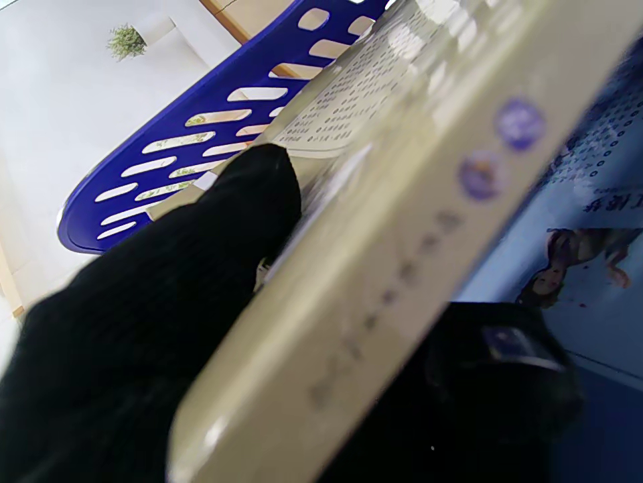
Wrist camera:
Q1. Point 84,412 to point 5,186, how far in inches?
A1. 27.6 in

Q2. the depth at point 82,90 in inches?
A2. 25.4 in

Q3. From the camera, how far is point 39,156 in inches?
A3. 23.1 in

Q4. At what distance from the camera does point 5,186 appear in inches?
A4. 22.3 in

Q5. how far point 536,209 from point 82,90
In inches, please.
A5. 30.1 in

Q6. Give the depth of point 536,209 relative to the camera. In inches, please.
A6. 5.0 in

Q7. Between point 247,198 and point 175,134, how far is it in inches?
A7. 4.4 in

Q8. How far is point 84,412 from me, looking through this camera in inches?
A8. 2.1 in

